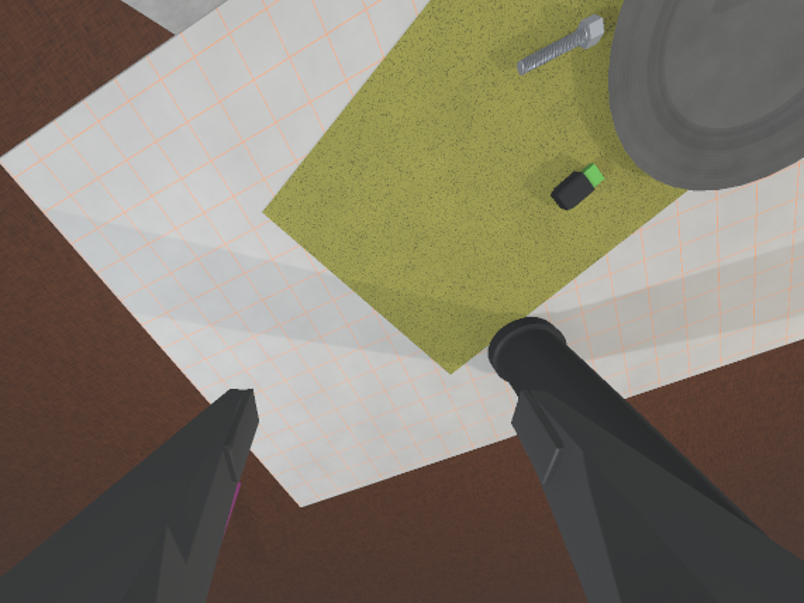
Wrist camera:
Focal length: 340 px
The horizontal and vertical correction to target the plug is 20.5 centimetres right and 3.3 centimetres up.
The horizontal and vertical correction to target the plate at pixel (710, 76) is 30.9 centimetres right and 12.4 centimetres up.
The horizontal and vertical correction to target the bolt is 16.4 centimetres right and 14.5 centimetres up.
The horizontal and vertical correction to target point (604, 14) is 20.1 centimetres right and 16.9 centimetres up.
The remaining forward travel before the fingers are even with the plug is 26.3 centimetres.
